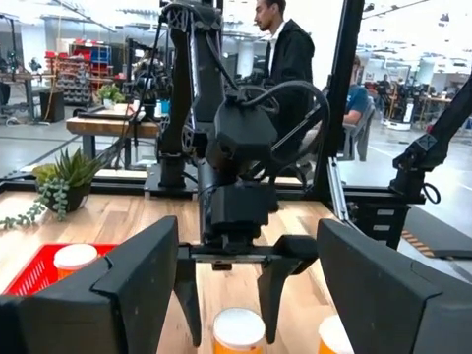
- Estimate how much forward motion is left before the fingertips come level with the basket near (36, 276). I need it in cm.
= 20.2
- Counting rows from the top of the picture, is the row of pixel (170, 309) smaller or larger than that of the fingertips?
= larger
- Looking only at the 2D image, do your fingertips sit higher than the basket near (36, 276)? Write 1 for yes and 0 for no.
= 1
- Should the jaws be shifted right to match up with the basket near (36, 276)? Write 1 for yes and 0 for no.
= 0
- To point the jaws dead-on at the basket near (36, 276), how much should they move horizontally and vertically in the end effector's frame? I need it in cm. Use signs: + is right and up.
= [-22.3, -17.0]
